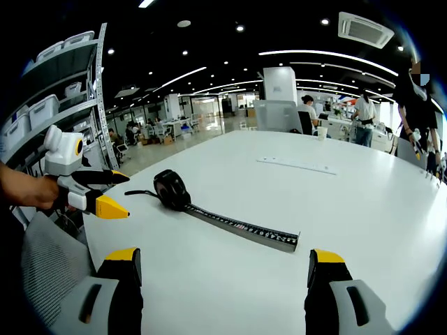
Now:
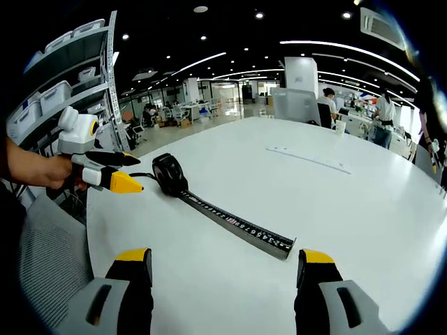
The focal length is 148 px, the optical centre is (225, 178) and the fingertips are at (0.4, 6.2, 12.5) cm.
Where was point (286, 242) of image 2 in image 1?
[291, 237]
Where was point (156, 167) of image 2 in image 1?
[159, 183]
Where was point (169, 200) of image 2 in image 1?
[173, 214]
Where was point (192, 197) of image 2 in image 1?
[197, 209]
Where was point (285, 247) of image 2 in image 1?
[291, 241]
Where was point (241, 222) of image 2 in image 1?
[249, 226]
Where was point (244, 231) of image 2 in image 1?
[253, 233]
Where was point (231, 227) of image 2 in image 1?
[240, 231]
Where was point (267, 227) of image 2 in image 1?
[272, 227]
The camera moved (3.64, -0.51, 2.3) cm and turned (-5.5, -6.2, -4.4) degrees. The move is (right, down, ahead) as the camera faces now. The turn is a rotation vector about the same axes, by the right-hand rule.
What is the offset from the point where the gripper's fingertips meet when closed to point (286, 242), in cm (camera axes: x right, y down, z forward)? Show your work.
Same point in image 1: (291, 237)
Lens distortion: too large to triangulate
Depth by eye ≈ 17.5 cm
Right of the camera ≈ 8.2 cm
Down from the camera ≈ 8.6 cm
From the fingertips = (right, down, depth) - fingertips = (8.2, 8.6, 17.5) - (0.4, 6.2, 12.5) = (7.8, 2.4, 5.0) cm
Between the fingers? no
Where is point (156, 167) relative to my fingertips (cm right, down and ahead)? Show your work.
Same point in image 1: (159, 183)
Lens distortion: small
Corrected for the turn = (159, 183) rotated by (5.5, 6.2, 4.4) degrees = (178, 165)
Shift in x = 178 - 156 = 22 px
Pixels from centre = 178 - 225 = -47 px
Depth = (focal length * move right - pixels from centre * move ahead) / shift = (148 * 3.64 - (-47) * 2.3) / 22 = (538.72 - (-108.1)) / 22 = 646.82 / 22 = 29.4 cm
Right of the camera ≈ -14.7 cm
Down from the camera ≈ -2.5 cm
From the fingertips = (right, down, depth) - fingertips = (-14.7, -2.5, 29.4) - (0.4, 6.2, 12.5) = (-15.1, -8.7, 16.9) cm
Between the fingers? no
